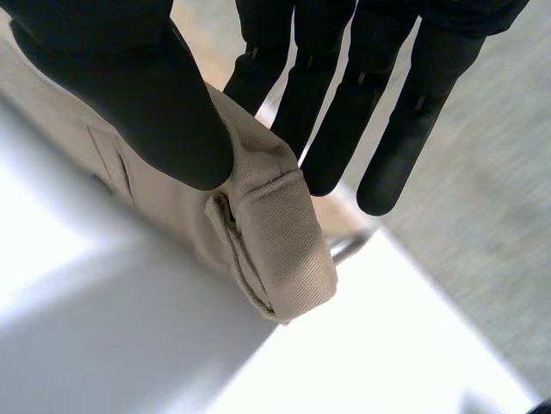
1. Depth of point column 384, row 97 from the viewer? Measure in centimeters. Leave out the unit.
51.8
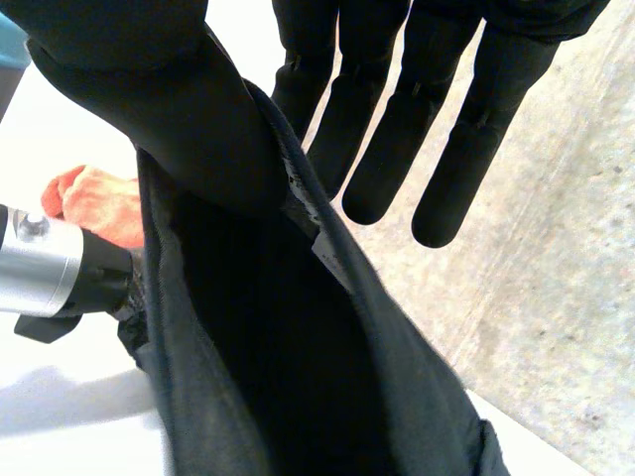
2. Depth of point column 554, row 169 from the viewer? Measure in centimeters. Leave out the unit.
62.6
